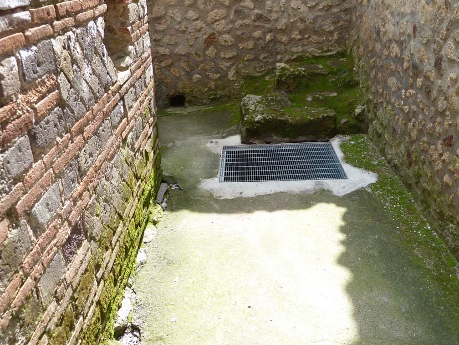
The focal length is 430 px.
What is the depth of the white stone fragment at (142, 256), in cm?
286.9
